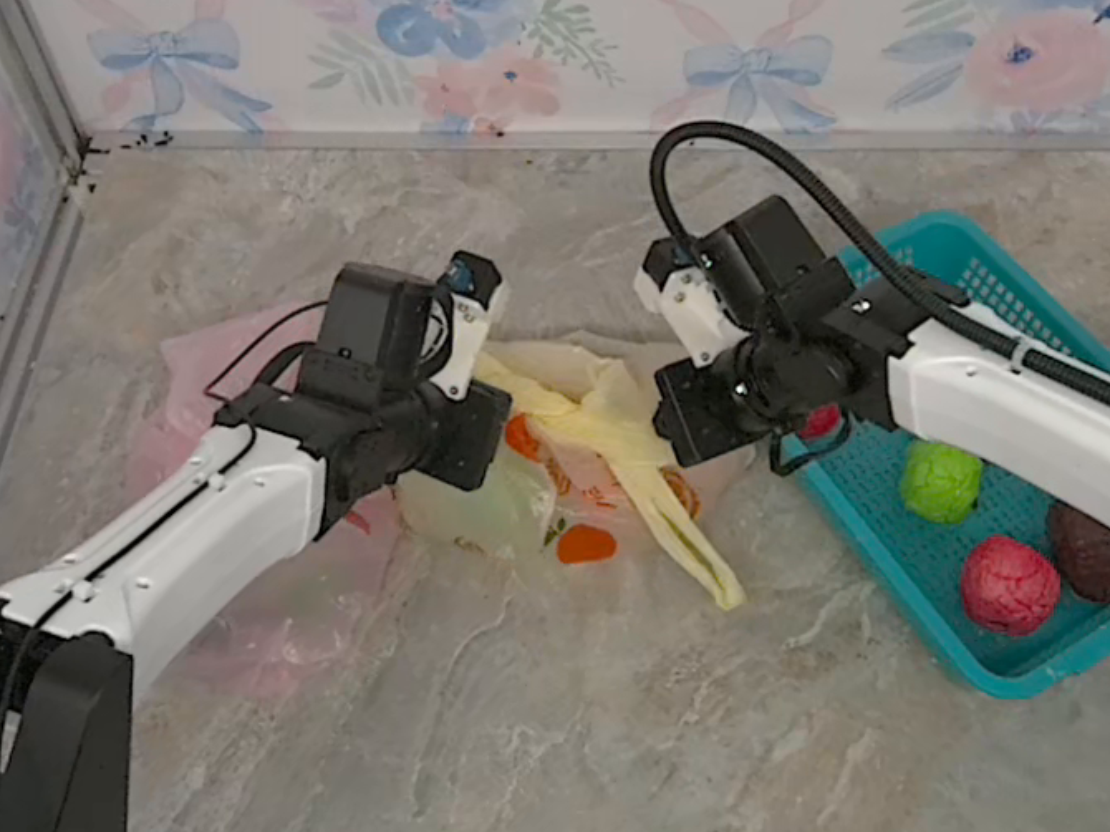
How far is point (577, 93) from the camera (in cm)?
123.0
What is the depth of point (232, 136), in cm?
125.9
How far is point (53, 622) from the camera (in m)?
0.472
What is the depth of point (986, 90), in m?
1.238
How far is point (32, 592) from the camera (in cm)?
48.7
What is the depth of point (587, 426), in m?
0.891
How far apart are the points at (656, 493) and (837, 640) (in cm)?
17.8
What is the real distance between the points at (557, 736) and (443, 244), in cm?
46.6
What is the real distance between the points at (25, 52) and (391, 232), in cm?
37.9
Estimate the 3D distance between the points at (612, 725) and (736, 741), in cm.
8.8
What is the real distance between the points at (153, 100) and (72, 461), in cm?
40.0
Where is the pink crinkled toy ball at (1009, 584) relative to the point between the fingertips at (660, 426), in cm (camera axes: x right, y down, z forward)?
24.6, 10.8, -2.5
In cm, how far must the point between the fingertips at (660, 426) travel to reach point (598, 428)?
4.6
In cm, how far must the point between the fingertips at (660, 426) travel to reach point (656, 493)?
4.8
